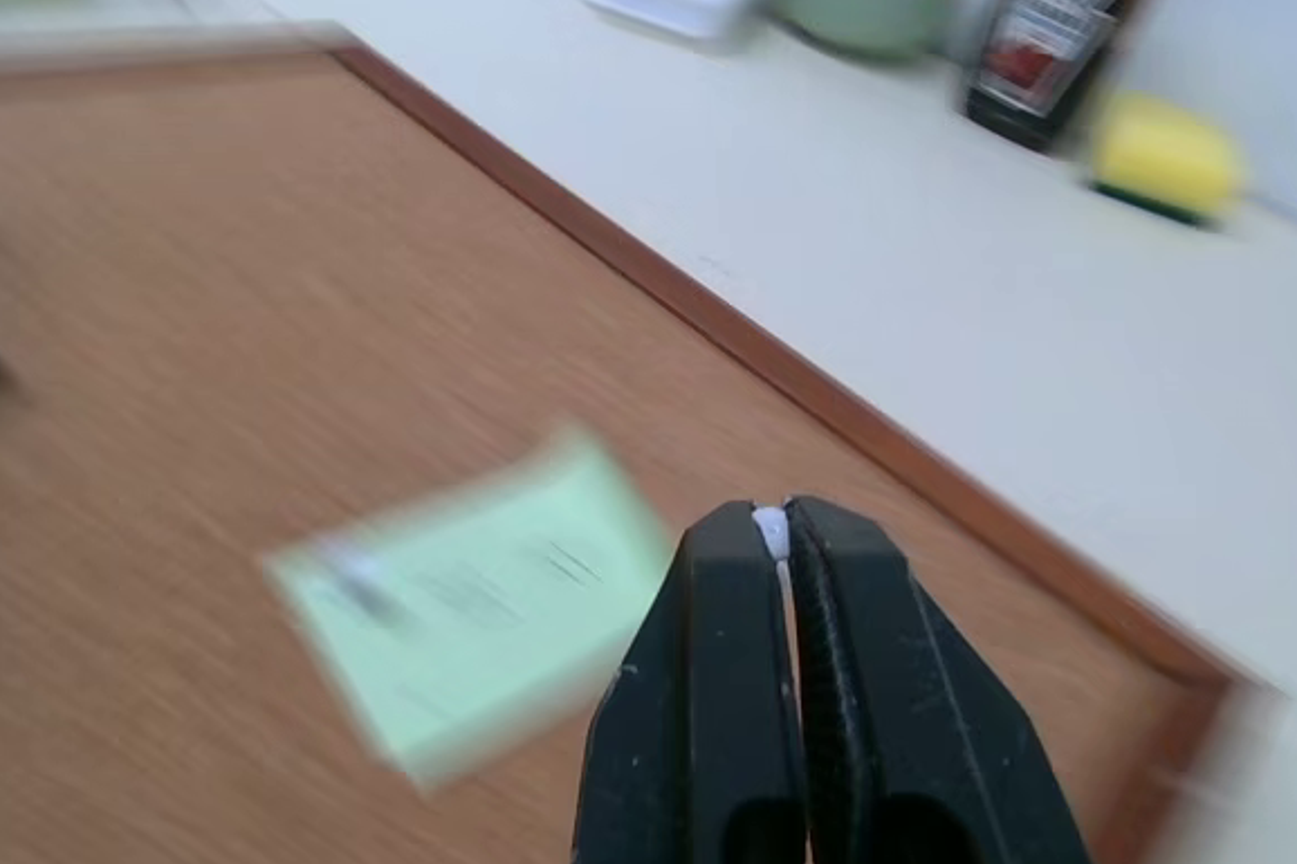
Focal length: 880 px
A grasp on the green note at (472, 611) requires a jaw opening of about 7.5 cm.
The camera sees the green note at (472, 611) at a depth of 16.7 cm.
